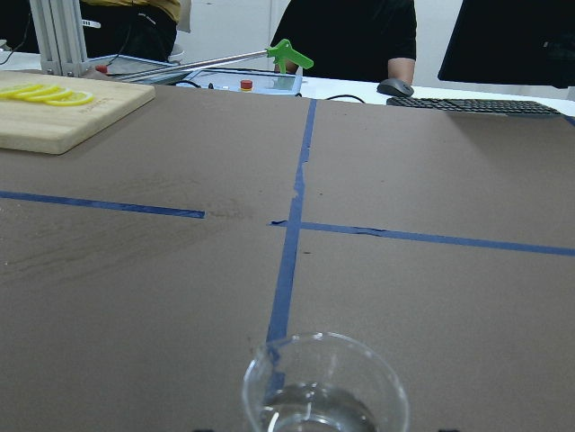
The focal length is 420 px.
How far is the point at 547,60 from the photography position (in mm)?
719

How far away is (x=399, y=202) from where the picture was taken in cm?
37.3

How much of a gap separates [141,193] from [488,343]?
0.280 m

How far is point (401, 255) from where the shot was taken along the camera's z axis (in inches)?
11.79

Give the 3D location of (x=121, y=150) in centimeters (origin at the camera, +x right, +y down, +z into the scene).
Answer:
(-17.2, -6.6, 42.9)

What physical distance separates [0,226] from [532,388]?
13.65 inches

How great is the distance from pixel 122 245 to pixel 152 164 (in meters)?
0.141

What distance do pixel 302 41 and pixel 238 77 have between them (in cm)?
50.6

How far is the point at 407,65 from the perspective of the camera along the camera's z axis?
1404 millimetres

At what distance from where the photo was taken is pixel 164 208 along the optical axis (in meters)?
0.334

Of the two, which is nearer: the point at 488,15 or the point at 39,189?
the point at 39,189

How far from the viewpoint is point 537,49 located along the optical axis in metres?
0.702

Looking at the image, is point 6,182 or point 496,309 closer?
point 496,309

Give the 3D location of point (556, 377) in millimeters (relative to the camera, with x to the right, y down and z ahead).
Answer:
(138, 84, 212)

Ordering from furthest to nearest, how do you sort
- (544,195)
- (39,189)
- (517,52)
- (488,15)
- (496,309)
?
1. (517,52)
2. (488,15)
3. (544,195)
4. (39,189)
5. (496,309)

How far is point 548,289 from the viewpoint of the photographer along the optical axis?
277mm

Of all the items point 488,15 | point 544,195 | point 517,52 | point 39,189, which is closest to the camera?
point 39,189

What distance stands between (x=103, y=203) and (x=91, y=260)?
0.078m

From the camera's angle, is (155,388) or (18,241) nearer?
(155,388)

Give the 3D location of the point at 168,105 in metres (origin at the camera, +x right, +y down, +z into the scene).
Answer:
(-0.168, -0.152, 0.582)

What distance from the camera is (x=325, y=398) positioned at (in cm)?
18.3

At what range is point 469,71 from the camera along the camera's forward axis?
27.33 inches

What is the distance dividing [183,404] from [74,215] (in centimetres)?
19.4
